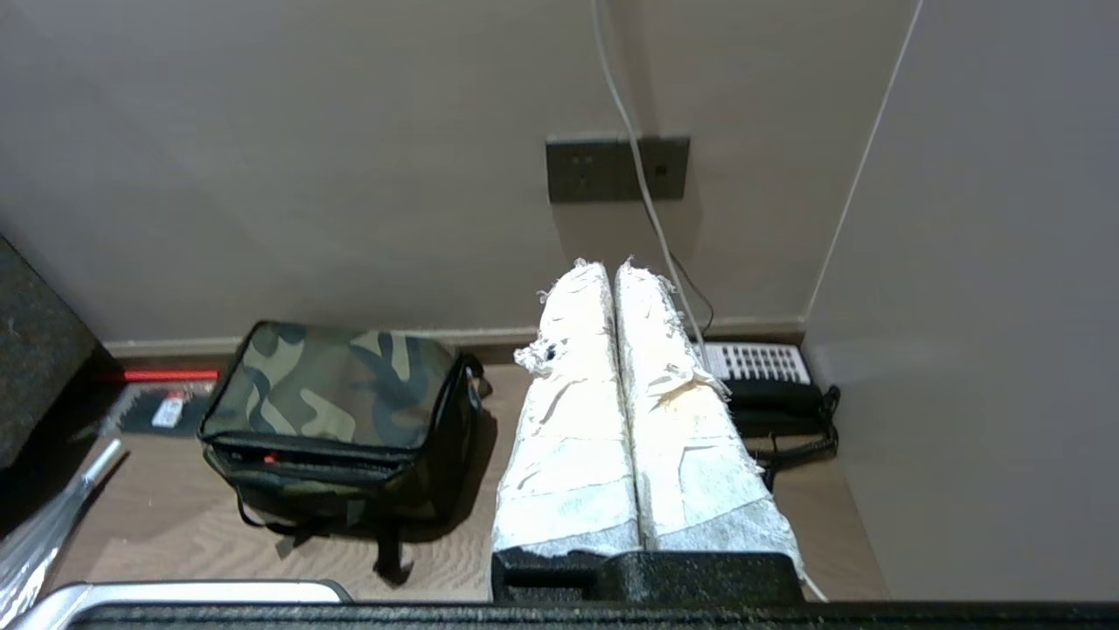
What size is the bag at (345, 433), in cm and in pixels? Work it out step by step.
Real size ≈ 35.8 cm
Endpoints: (216, 385), (467, 479)
Size in the image = √((467 - 216)² + (479 - 385)²) = 268 px
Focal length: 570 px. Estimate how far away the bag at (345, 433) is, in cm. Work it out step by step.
Distance = focal length · real size / size in the image = 570 · 35.8 / 268 = 76.1 cm
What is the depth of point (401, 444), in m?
0.665
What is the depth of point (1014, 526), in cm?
48.0
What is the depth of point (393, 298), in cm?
87.8
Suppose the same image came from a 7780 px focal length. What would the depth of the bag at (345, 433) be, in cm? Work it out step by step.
Distance = focal length · real size / size in the image = 7780 · 35.8 / 268 = 1039.3 cm
